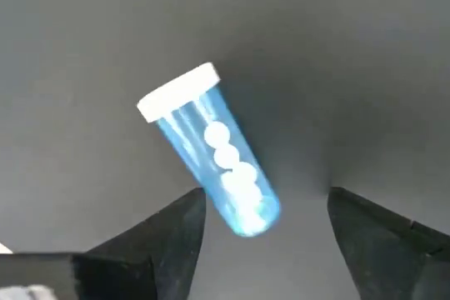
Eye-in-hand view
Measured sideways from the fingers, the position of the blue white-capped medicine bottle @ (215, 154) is 1.9 cm left.
